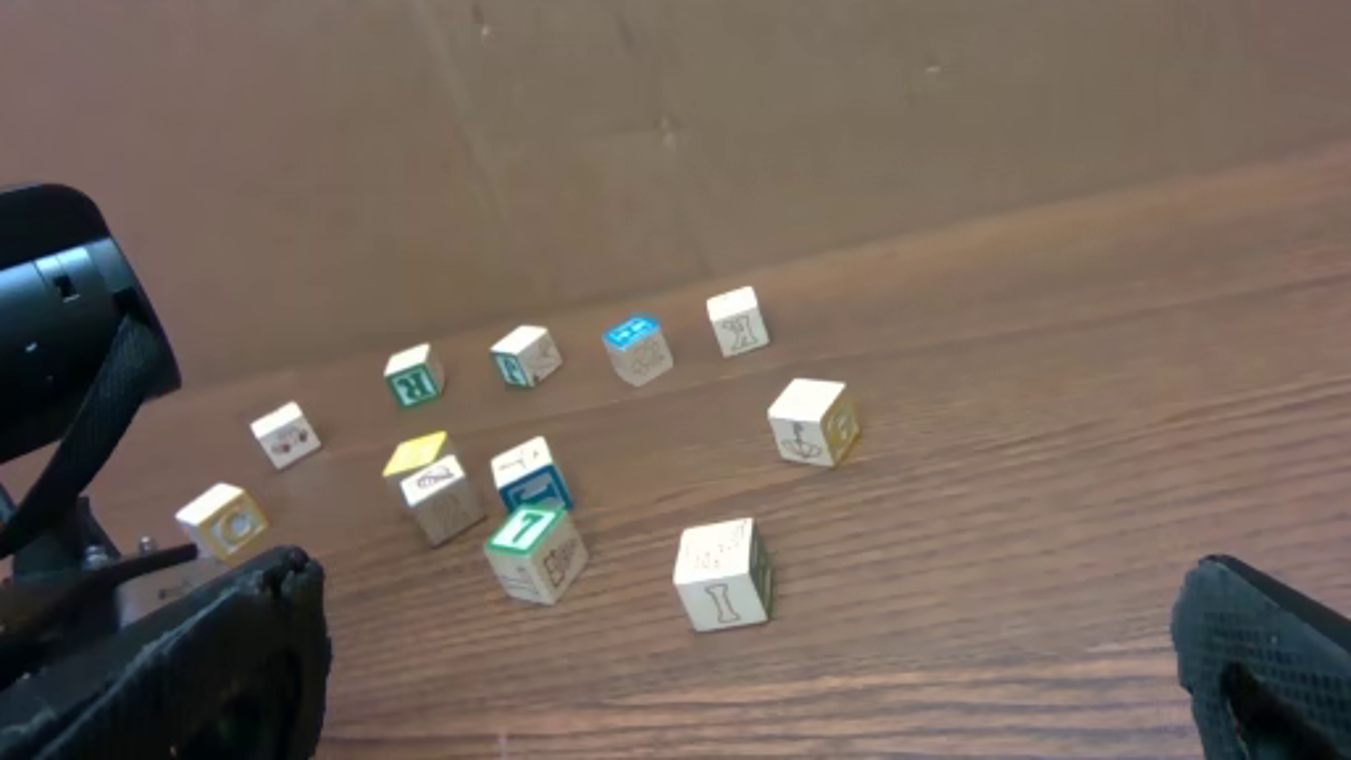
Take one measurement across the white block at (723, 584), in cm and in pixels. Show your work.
Real span: about 4.0 cm
Opposite edges: (712, 523), (731, 626)
Apparent span = sqrt((731 - 712)^2 + (626 - 523)^2) = 105 px
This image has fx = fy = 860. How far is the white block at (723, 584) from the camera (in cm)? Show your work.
Distance = focal length * real span / apparent span = 860 * 4.0 / 105 = 32.8 cm
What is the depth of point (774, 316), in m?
0.57
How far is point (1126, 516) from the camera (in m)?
0.33
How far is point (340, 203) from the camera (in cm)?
68.6
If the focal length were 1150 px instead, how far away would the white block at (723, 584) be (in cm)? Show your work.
Distance = focal length * real span / apparent span = 1150 * 4.0 / 105 = 43.8 cm
